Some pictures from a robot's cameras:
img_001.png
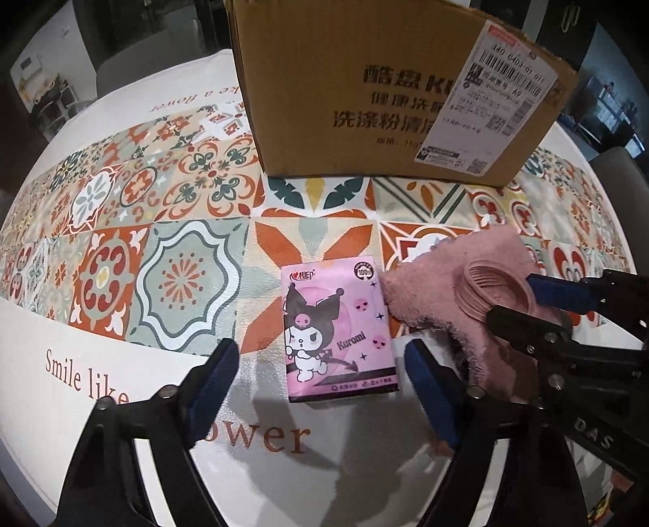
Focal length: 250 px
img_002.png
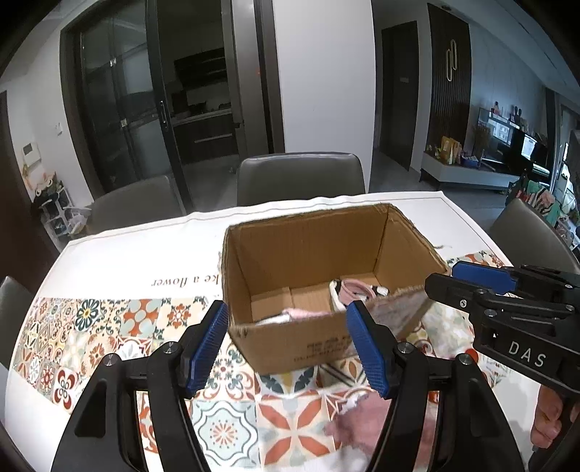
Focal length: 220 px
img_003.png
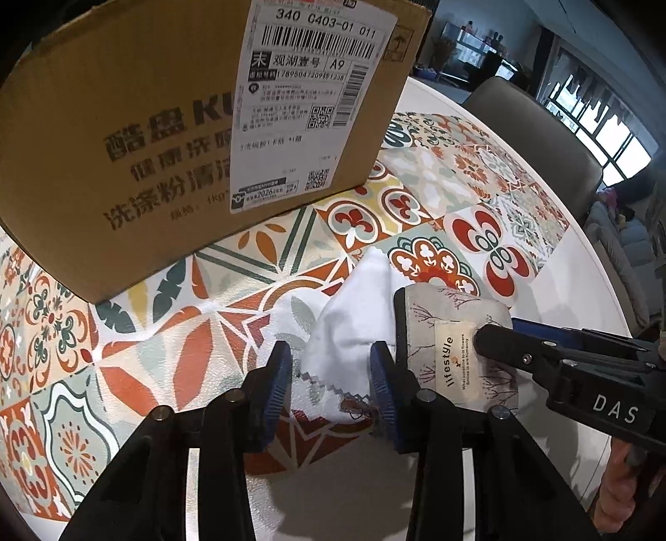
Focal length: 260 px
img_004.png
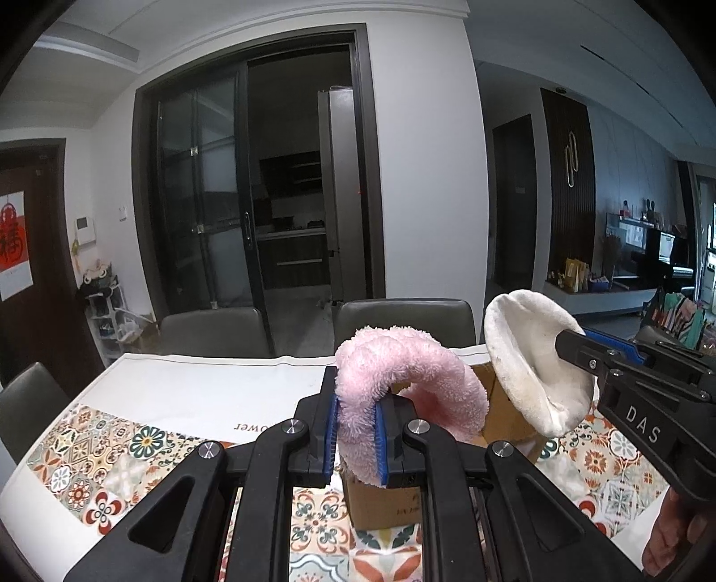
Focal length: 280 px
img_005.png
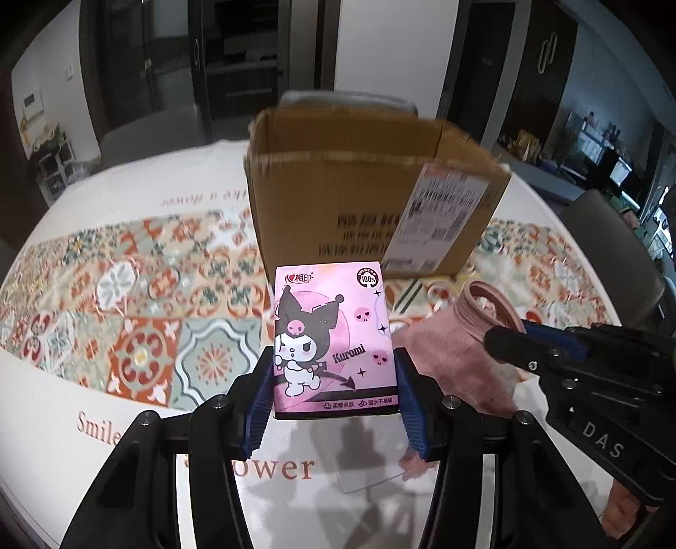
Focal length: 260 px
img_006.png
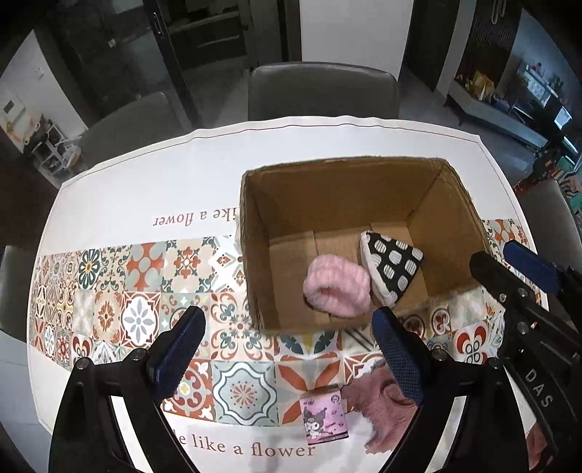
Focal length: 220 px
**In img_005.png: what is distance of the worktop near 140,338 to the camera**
Somewhere near 22.6 centimetres.

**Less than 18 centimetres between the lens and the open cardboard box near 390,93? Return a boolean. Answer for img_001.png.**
True

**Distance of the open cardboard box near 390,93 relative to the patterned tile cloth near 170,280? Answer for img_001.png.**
Estimated: 18.8 centimetres.

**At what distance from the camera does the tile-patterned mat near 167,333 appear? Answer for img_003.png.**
Roughly 12.2 centimetres.

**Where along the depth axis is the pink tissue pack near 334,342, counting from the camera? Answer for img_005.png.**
The camera is 10.1 centimetres from the pink tissue pack near 334,342.

